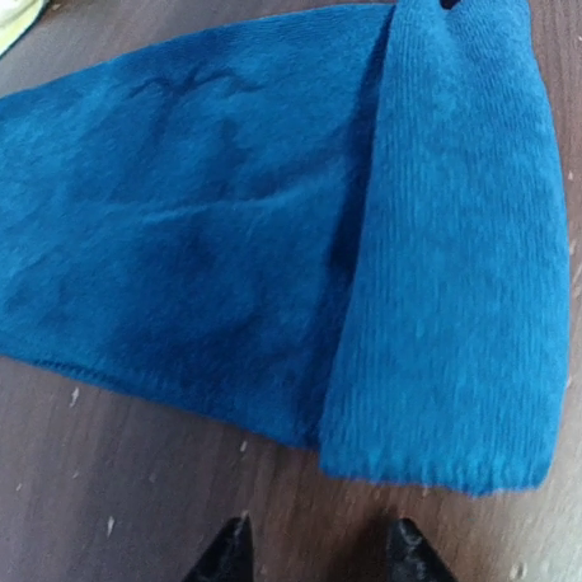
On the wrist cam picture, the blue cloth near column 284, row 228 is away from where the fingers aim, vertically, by 6.3 centimeters up.
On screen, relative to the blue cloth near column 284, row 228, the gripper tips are lower.
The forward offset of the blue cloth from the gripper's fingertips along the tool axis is 4.7 centimeters.
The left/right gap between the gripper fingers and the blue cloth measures 1.0 centimeters left.
